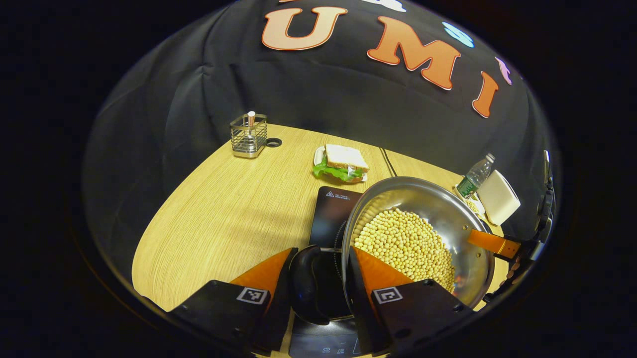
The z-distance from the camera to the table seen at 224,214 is 239 mm.
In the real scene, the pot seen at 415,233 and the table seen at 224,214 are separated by 320 mm, point to point.
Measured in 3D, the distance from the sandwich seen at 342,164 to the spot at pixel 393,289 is 336 mm.
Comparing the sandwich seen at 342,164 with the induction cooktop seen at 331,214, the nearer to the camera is the induction cooktop.
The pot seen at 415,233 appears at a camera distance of 199 mm.
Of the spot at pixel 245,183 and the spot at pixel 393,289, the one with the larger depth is the spot at pixel 245,183.
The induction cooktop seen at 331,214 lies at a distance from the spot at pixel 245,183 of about 193 mm.
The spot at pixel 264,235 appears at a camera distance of 228 mm.
